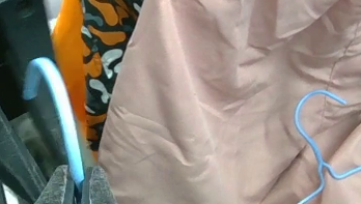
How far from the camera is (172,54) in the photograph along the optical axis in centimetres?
38.9

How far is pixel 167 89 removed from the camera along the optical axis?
15.98 inches

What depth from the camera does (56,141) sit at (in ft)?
0.667

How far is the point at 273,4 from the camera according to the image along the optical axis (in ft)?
1.347

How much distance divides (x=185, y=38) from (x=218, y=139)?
0.149 m

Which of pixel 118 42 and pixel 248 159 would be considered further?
pixel 248 159

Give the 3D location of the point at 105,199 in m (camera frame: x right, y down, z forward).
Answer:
(-0.018, 0.024, 0.108)

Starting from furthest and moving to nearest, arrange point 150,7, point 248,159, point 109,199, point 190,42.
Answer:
point 248,159, point 190,42, point 150,7, point 109,199

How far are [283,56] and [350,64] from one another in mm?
73

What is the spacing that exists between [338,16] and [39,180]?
1.110 ft

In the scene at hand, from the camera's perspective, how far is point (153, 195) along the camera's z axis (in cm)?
49.2

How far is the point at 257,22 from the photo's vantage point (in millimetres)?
424

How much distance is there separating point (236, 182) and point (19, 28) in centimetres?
40.4

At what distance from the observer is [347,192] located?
51.3 centimetres

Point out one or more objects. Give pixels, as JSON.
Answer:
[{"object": "loose blue hanger", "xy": [322, 167]}]

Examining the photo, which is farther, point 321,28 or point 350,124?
point 350,124

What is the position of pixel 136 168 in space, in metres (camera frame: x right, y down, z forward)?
(-0.048, 0.071, 0.477)

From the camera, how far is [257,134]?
539 mm
